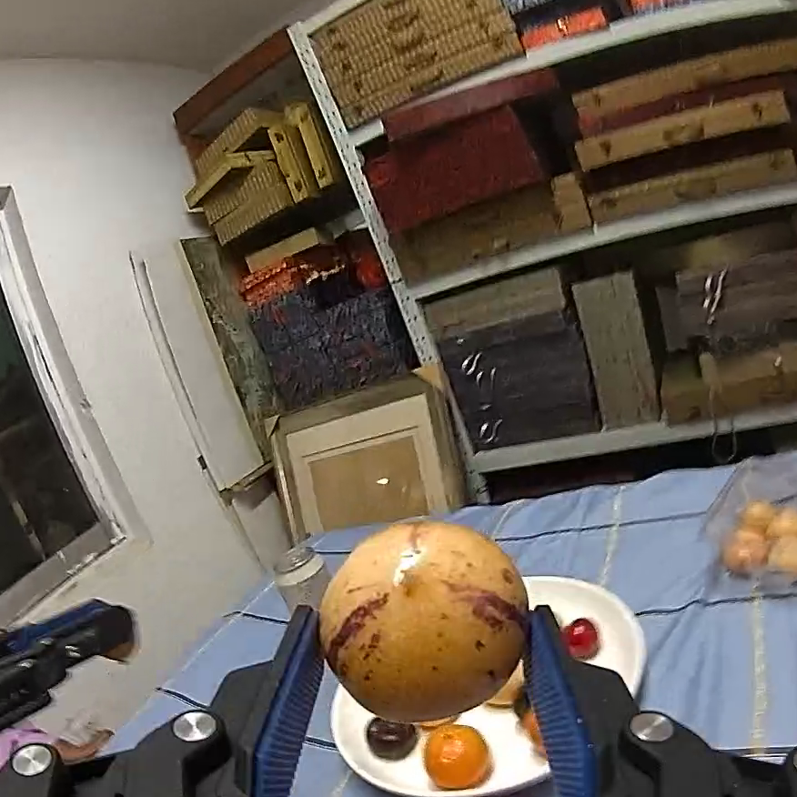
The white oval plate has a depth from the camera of 48.9 cm.
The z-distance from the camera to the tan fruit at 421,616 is 10.2 cm.
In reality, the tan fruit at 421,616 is 4.2 cm wide.
